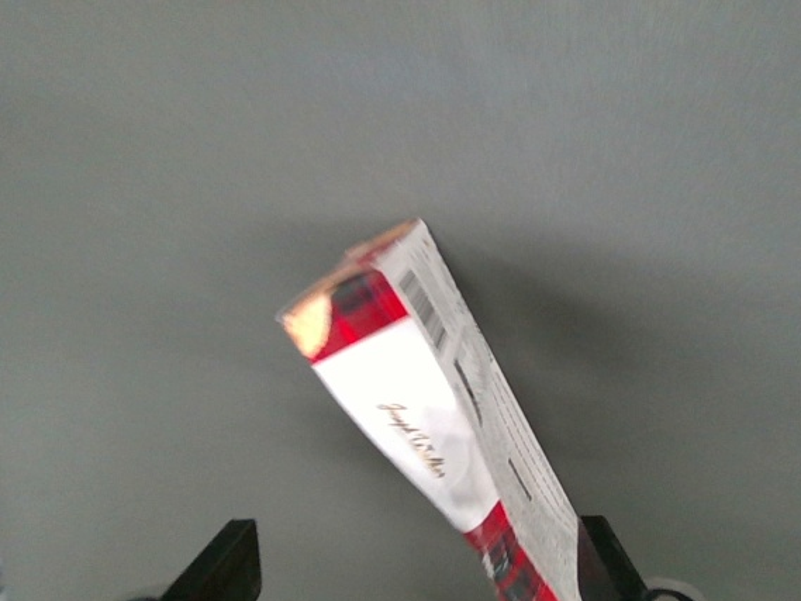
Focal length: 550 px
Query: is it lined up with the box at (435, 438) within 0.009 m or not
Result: no
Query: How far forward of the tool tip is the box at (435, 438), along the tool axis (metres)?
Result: 0.011 m in the pointing direction.
